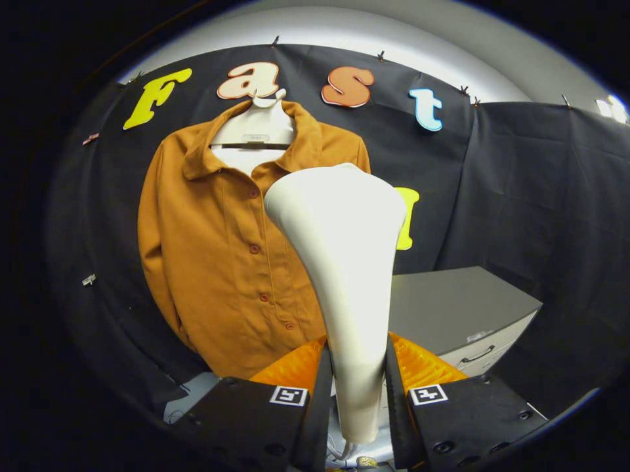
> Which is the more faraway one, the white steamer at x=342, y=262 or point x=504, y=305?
Point x=504, y=305
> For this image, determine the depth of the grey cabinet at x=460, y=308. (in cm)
36.3 cm
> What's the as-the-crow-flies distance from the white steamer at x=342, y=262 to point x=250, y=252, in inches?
9.9 in
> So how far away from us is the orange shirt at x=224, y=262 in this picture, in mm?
327 mm
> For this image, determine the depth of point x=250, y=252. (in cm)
33.0 cm
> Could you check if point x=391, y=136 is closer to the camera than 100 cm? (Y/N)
Y
